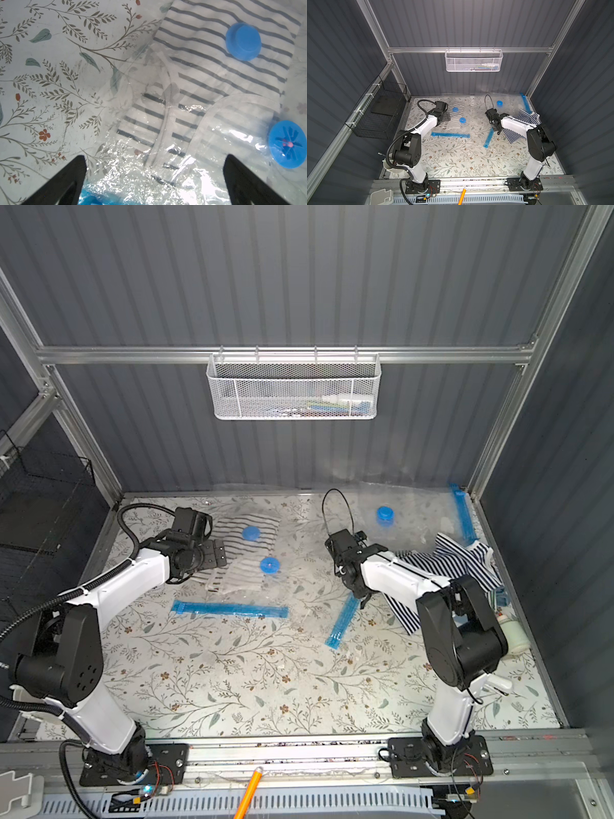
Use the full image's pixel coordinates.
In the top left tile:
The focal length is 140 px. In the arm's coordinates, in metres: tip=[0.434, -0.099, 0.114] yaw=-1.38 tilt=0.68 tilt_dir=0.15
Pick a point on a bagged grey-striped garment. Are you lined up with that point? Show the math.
Bagged grey-striped garment: pixel (214, 61)
Where the gripper would land if lowered vertically: (152, 138)
Gap right in the image ≈ 0.092 m
Gap up in the image ≈ 0.100 m
Image right, in the arm's axes = (cos(yaw), sin(yaw)) = (cos(-1.38), sin(-1.38)) = (0.190, -0.982)
Image up, in the arm's axes = (-sin(yaw), cos(yaw)) = (0.982, 0.190)
Move = gap right × image right + gap up × image up = 0.092 × (0.190, -0.982) + 0.100 × (0.982, 0.190) = (0.116, -0.071) m
Goal = tip + move = (0.434, -0.099) + (0.116, -0.071) = (0.550, -0.170) m
Length of the move = √(0.116² + (-0.071)²) = 0.136 m
Lined up (within 0.02 m)? 0.136 ≥ 0.02, so no
